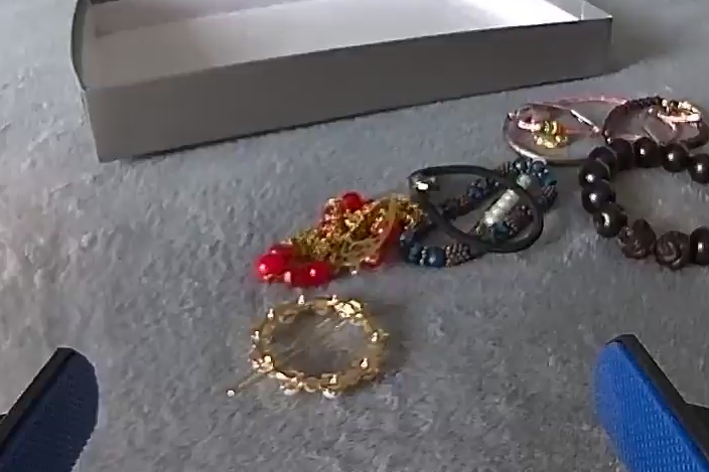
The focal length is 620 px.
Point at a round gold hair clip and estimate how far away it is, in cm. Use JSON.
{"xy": [333, 310], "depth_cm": 19.1}
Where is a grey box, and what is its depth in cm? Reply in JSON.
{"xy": [473, 37], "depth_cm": 30.0}
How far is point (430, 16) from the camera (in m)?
0.426
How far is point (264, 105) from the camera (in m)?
0.277
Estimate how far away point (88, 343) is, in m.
0.177
